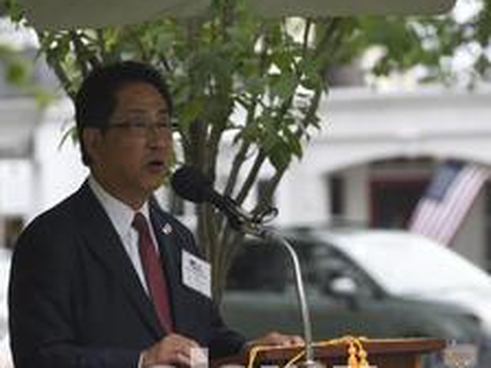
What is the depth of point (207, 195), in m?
9.601
